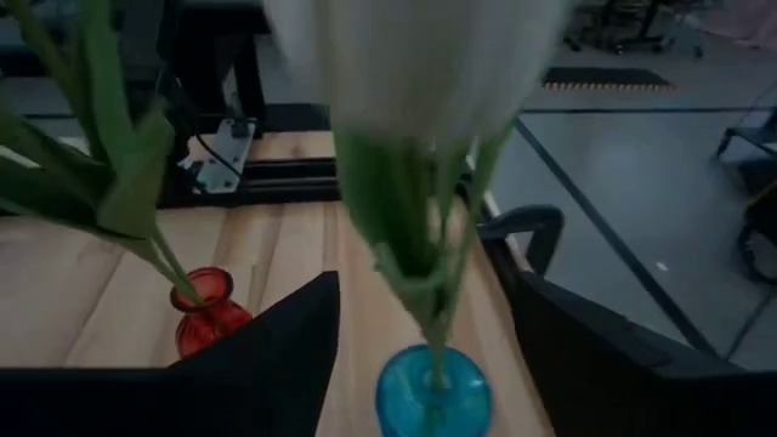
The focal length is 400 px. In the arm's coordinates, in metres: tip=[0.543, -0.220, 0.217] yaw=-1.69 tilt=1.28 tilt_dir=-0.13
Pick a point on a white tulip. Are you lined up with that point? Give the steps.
White tulip: pixel (413, 73)
Where the gripper would land if lowered vertically: (429, 287)
Gap right in the picture ≈ -0.008 m
Gap up in the picture ≈ 0.003 m
Picture right, in the arm's axes = (cos(yaw), sin(yaw)) = (cos(-1.69), sin(-1.69)) = (-0.119, -0.993)
Picture up, in the arm's axes = (-sin(yaw), cos(yaw)) = (0.993, -0.119)
Move = gap right * picture right + gap up * picture up = -0.008 * (-0.119, -0.993) + 0.003 * (0.993, -0.119) = (0.004, 0.008) m
New position = tip + move = (0.543, -0.220) + (0.004, 0.008) = (0.547, -0.212) m
Distance to move = sqrt(0.004^2 + 0.008^2) = 0.009 m
Lined up (within 0.02 m)? 0.009 < 0.02, so yes
